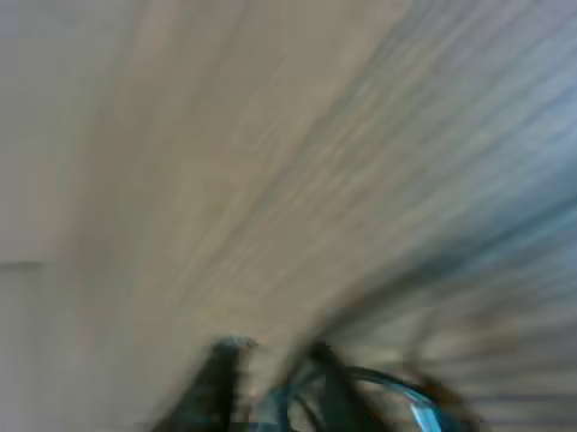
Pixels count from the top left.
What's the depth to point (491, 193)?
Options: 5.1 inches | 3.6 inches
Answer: 5.1 inches
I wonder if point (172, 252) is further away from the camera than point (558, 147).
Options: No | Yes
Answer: Yes
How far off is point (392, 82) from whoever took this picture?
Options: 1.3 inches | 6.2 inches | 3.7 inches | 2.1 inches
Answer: 6.2 inches
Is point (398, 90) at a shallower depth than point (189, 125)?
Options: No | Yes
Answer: Yes
